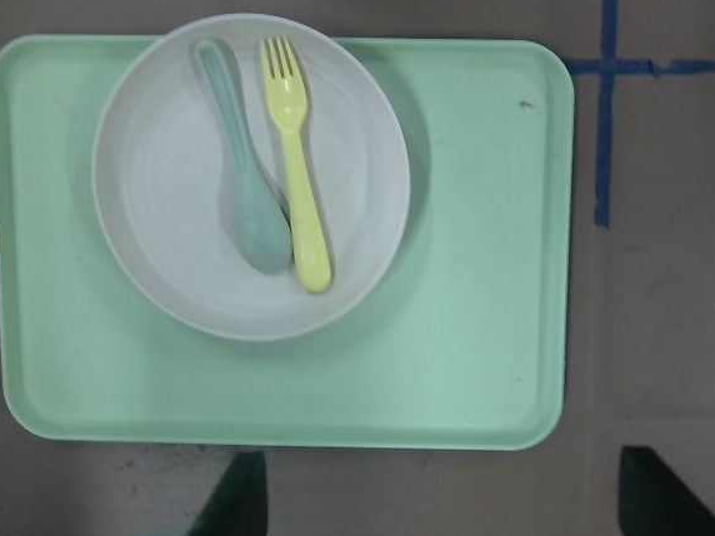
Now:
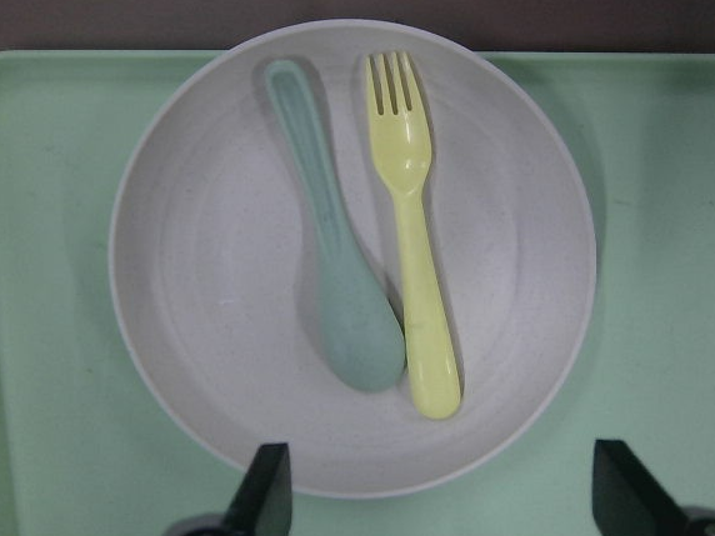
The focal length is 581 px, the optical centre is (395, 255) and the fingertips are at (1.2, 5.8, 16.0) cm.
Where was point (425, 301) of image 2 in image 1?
[304, 206]
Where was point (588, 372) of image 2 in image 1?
[422, 263]
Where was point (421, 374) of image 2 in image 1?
[303, 258]
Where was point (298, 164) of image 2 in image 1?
[218, 111]
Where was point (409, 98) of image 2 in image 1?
[290, 67]
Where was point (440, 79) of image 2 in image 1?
[311, 55]
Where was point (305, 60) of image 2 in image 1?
[222, 41]
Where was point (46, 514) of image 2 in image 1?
[43, 361]
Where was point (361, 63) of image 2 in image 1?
[259, 43]
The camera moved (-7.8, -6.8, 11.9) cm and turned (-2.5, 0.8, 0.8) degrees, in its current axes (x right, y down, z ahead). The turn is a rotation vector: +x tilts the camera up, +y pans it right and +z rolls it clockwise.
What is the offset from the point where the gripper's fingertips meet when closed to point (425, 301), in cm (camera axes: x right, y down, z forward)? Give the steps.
Same point in image 1: (304, 206)
Lens distortion: small
Without the rotation = (304, 206) rotated by (2.5, -0.8, -0.8) degrees = (294, 182)
Disparity in x = 294 - 425 = -131 px
Pixels from centre = 294 - 395 = -101 px
Depth = (focal length * move right - pixels from centre * move ahead) / disparity = (581 * (-7.8) - (-101) * 11.9) / (-131) = (-4531.8 - (-1201.9)) / (-131) = -3329.9 / (-131) = 25.4 cm
Right of the camera = (x - centre x) * depth / focal length = (425 - 395) * 25.4 / 581 = 1.3 cm
Down from the camera = (y - centre y) * depth / focal length = (301 - 255) * 25.4 / 581 = 2.0 cm
Offset = (right, down, depth) - fingertips = (1.3, 2.0, 25.4) - (1.2, 5.8, 16.0) = (0.1, -3.8, 9.4) cm
Between the fingers? no
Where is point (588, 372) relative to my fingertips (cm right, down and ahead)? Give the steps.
Same point in image 1: (422, 263)
Lens distortion: small
Without the rotation = (422, 263) rotated by (2.5, -0.8, -0.8) degrees = (414, 237)
Disparity in x = 414 - 588 = -174 px
Pixels from centre = 414 - 395 = 19 px
Depth = (focal length * move right - pixels from centre * move ahead) / disparity = (581 * (-7.8) - 19 * 11.9) / (-174) = (-4531.8 - 226.1) / (-174) = -4757.9 / (-174) = 27.3 cm
Right of the camera = (x - centre x) * depth / focal length = (588 - 395) * 27.3 / 581 = 9.1 cm
Down from the camera = (y - centre y) * depth / focal length = (372 - 255) * 27.3 / 581 = 5.5 cm
Offset = (right, down, depth) - fingertips = (9.1, 5.5, 27.3) - (1.2, 5.8, 16.0) = (7.9, -0.3, 11.3) cm
Between the fingers? no
